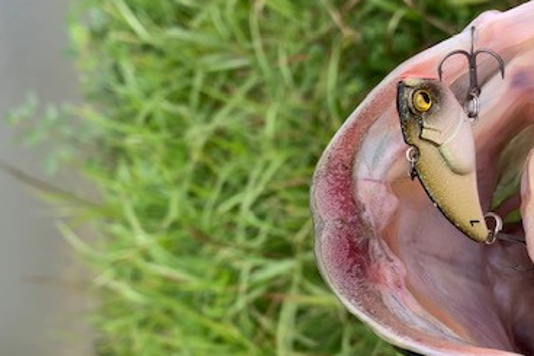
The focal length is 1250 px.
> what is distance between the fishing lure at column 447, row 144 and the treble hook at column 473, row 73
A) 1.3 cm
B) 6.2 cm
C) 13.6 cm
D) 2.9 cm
D
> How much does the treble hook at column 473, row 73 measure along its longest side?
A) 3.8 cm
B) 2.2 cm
B
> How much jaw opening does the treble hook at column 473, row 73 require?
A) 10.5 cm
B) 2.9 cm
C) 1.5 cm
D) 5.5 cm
C
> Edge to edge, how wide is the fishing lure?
1.4 cm.
